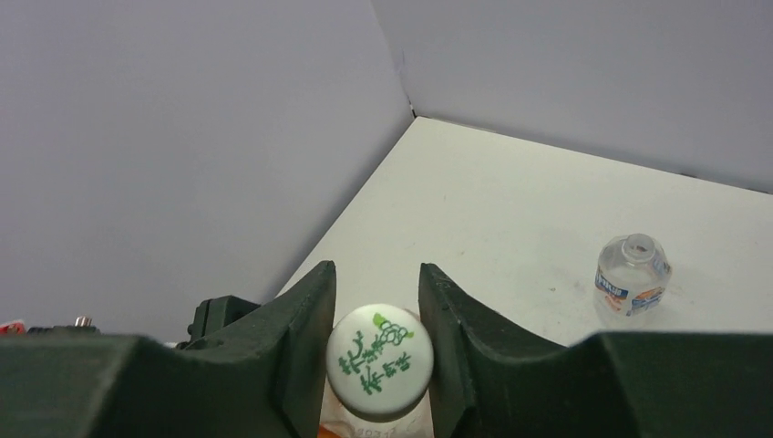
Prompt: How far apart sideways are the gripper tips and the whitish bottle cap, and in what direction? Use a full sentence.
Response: I need to move sideways to line up with the whitish bottle cap, and the move is 0.2 centimeters to the right.

